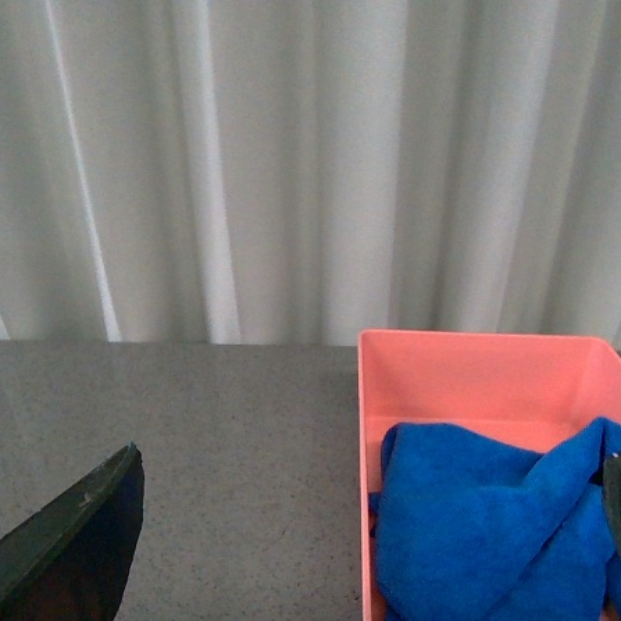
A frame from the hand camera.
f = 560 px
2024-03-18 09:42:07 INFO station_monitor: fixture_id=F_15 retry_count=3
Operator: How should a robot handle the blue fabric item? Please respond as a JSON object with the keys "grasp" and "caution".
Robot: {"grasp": "pinch a raised fold of the fabric and lift slowly", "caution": "avoid snagging or dragging the loose edges"}
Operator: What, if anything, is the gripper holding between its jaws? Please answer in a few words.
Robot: Nothing; the jaws are open.
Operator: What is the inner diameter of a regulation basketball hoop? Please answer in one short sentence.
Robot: A regulation basketball hoop has an inner diameter of 18 inches, or about 46 centimetres.
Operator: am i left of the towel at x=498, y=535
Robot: Yep.
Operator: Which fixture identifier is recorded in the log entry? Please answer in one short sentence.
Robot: The recorded fixture identifier is F_15.
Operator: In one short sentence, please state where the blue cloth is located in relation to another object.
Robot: The blue cloth is inside the salmon-pink bin.
